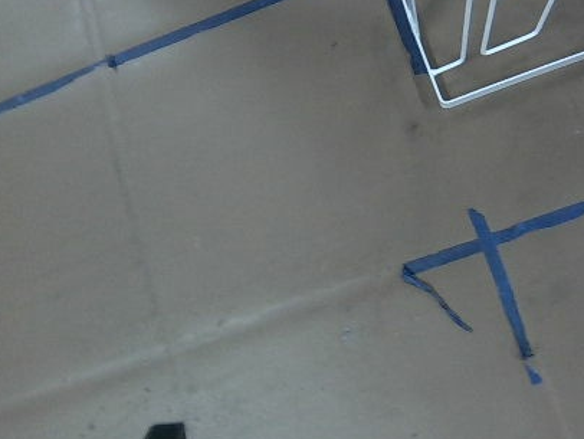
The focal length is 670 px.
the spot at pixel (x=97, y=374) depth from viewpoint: 532mm
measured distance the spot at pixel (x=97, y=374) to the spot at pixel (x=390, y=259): 243mm
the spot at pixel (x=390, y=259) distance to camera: 487mm
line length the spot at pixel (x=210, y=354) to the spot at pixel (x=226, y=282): 55mm
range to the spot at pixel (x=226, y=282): 515mm
